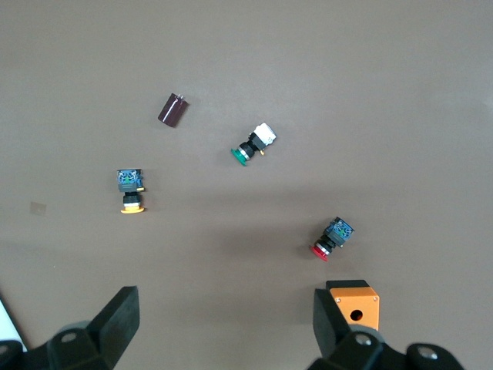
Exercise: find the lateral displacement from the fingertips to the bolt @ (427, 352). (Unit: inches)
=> right: 2.7
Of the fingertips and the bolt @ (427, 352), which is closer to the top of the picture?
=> the fingertips
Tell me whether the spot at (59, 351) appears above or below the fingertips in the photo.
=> below
